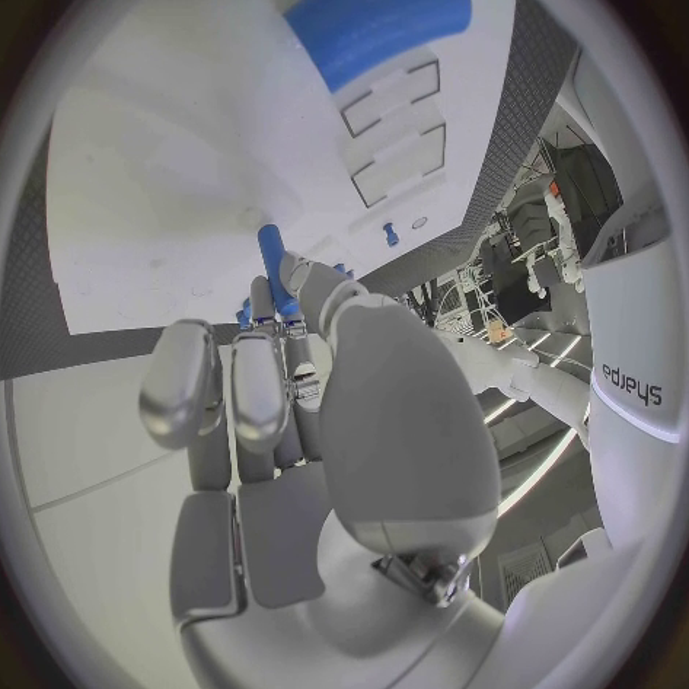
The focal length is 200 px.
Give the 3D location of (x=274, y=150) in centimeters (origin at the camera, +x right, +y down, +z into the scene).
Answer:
(-3.9, -8.9, 8.6)

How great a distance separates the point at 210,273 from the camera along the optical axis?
15.2cm

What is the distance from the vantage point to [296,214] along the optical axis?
14.3 centimetres

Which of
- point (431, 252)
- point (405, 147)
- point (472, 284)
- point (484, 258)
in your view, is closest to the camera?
point (405, 147)

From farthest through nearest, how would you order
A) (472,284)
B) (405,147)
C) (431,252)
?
(472,284) → (431,252) → (405,147)

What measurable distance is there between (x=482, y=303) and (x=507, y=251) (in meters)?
1.443

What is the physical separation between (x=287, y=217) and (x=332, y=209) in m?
0.040

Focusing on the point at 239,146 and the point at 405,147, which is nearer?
the point at 239,146

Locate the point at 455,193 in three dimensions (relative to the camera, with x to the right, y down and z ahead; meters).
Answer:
(0.134, -0.145, 0.185)

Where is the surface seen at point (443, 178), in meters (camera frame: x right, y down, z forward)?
(0.101, -0.133, 0.155)

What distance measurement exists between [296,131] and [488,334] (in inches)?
179.80

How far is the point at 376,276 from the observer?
1.290 feet

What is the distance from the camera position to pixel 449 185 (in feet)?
0.555

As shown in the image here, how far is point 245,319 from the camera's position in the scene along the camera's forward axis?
0.840 feet

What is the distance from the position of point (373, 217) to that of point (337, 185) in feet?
0.211

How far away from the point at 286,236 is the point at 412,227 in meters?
0.164

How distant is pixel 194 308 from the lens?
190 mm

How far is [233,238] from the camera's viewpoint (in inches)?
5.13

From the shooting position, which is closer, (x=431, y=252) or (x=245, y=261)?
(x=245, y=261)

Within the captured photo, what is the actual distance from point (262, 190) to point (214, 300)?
0.472 feet

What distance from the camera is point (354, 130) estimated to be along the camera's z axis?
84mm

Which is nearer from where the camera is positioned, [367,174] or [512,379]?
[367,174]

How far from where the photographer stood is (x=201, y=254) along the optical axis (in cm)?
12.5
